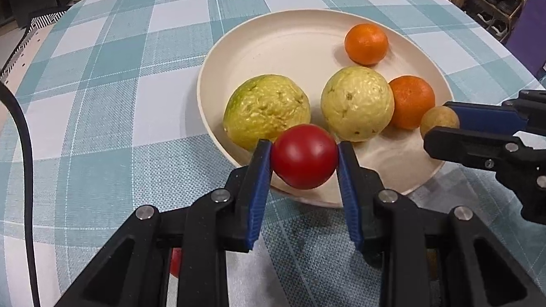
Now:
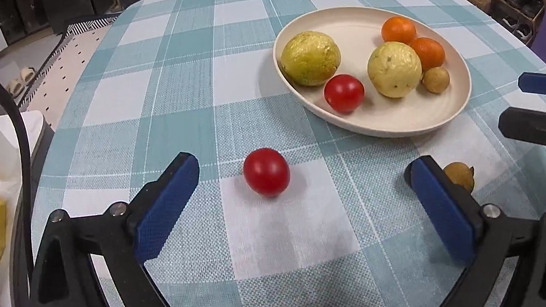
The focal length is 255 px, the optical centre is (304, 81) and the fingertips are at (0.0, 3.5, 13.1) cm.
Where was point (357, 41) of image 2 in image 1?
[314, 52]
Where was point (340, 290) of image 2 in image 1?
out of view
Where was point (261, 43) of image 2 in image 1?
[195, 57]
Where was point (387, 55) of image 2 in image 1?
[347, 89]
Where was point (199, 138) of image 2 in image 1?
[115, 192]
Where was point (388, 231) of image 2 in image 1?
out of view
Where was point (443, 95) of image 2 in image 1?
[417, 134]
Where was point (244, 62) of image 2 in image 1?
[172, 84]
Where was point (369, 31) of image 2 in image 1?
[330, 40]
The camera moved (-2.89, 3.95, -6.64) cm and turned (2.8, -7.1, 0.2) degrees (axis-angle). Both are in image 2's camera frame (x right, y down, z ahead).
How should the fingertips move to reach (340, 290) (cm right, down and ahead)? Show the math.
In image 1: out of view, so can't triangulate
Depth by eye ≈ 12.8 cm
Right of the camera ≈ 2.4 cm
Down from the camera ≈ 14.2 cm
From the fingertips = (right, down, depth) − fingertips = (2.4, 14.2, 12.8) − (0.0, 3.5, 13.1) = (2.4, 10.7, -0.3) cm
Would the fingertips close on that exact spot? no
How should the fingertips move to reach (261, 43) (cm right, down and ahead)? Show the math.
In image 1: (195, 57)
Lens distortion: too large to triangulate
Depth by eye ≈ 34.6 cm
Right of the camera ≈ -6.0 cm
Down from the camera ≈ -5.2 cm
From the fingertips = (right, down, depth) − fingertips = (-6.0, -5.2, 34.6) − (0.0, 3.5, 13.1) = (-6.0, -8.7, 21.5) cm
Would the fingertips close on that exact spot? no
